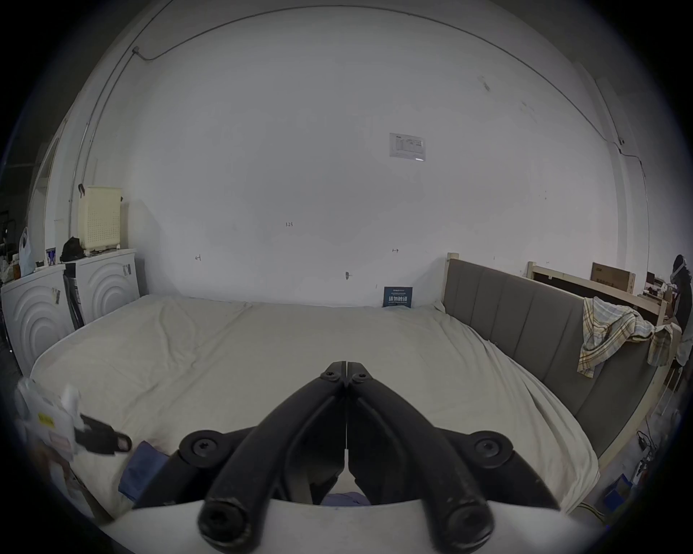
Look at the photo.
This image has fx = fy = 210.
Input: Tell me the distance from the camera to the spot at pixel (359,161).
Output: About 1048 millimeters.
Input: What's the z-distance of the spot at pixel (457,132) from the camera?
Output: About 1007 millimeters.
Input: which is nearer, the spot at pixel (232,342) or the spot at pixel (465,242)
Output: The spot at pixel (232,342).
Input: What's the as-the-crow-flies distance from the spot at pixel (372,201) to the spot at pixel (457,132)?
Output: About 805 millimeters.
Input: How far back from the lens is the spot at pixel (438,219)?
Output: About 1130 millimeters.
